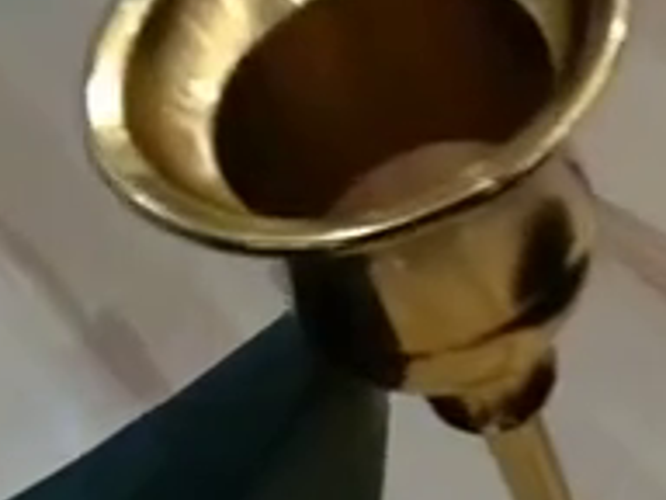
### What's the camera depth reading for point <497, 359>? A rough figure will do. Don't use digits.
eight centimetres

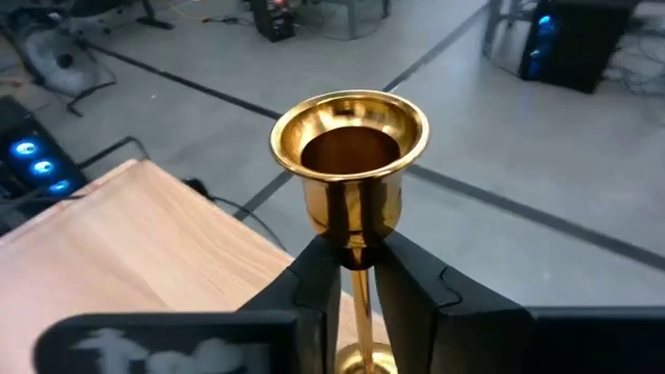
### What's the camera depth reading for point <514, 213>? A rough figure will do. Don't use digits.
one hundred fifty-three centimetres

